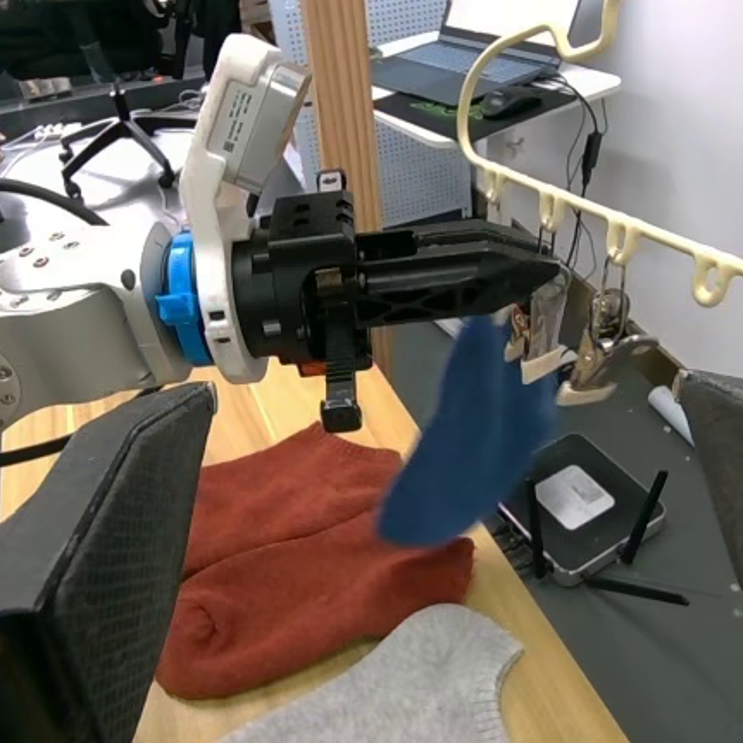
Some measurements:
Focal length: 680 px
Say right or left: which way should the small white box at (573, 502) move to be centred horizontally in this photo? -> Left
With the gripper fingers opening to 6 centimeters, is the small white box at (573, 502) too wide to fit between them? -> Yes
